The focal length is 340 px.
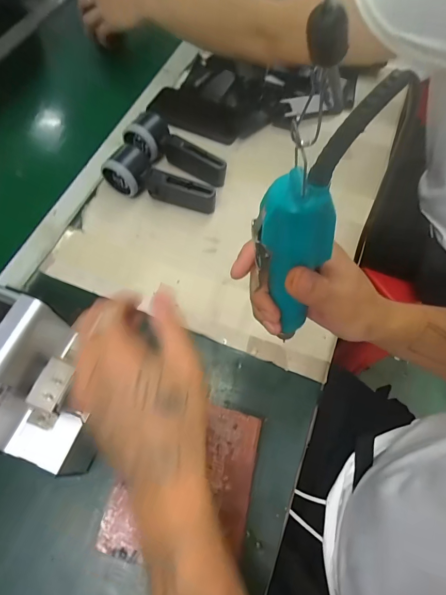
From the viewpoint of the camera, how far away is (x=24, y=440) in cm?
30.8

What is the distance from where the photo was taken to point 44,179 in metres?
1.18

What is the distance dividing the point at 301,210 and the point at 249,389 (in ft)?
0.92

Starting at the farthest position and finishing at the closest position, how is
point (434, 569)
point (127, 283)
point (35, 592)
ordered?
1. point (127, 283)
2. point (35, 592)
3. point (434, 569)

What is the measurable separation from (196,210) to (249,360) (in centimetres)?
24.3

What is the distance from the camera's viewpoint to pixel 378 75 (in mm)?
658

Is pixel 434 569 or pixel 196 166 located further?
pixel 196 166

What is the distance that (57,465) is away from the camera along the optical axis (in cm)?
30.3

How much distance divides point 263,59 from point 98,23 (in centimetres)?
30.0

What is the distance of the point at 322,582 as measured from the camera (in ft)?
1.38

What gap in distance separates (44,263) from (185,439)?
362 millimetres

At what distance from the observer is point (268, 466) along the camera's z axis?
382 millimetres

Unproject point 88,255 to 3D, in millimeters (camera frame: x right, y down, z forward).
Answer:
(-188, -58, 484)

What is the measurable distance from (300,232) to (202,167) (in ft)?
1.25

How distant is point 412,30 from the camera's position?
43.0 centimetres

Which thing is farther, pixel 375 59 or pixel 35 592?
pixel 375 59

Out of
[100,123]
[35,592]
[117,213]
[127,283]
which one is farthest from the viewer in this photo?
[100,123]

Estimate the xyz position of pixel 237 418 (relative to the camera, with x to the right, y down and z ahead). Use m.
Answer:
(0.015, 0.127, 0.359)

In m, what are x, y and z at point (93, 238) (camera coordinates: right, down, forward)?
(-0.185, -0.084, 0.494)

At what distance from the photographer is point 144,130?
0.52m

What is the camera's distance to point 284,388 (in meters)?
0.42

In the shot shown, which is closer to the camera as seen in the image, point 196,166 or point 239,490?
point 239,490

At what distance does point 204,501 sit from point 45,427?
0.18m
